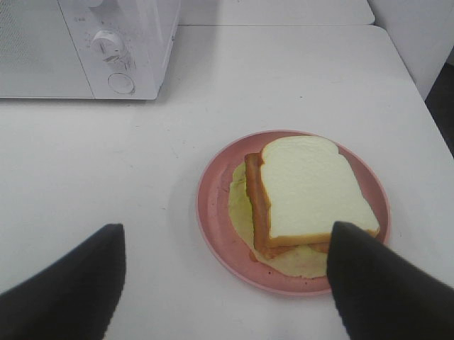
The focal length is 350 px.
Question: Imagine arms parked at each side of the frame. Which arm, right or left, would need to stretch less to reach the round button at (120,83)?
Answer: left

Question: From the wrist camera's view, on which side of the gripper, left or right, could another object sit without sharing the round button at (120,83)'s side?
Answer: right

